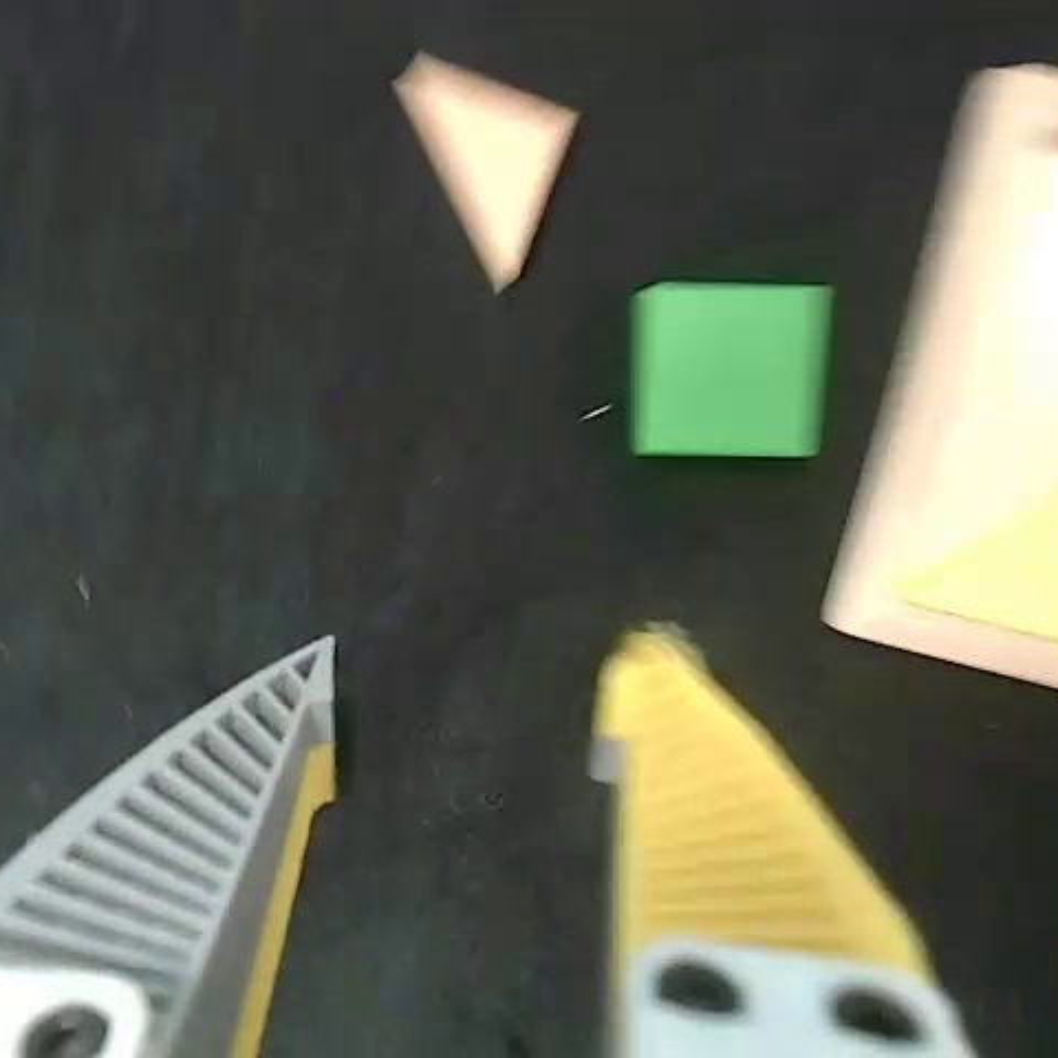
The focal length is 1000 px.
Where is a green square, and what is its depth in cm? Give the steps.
Position in the image: (730, 353)
Edge pixels: (633, 369), (823, 369)
Apparent span = 823 - 633 = 190 px
True span ≈ 4.2 cm
Distance from the camera = focal length · true span / apparent span = 1000 · 4.2 / 190 = 22.1 cm
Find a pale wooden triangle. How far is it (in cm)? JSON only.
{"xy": [494, 142], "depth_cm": 21.1}
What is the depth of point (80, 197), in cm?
22.4
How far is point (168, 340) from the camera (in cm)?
22.6
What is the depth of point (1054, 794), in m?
0.233
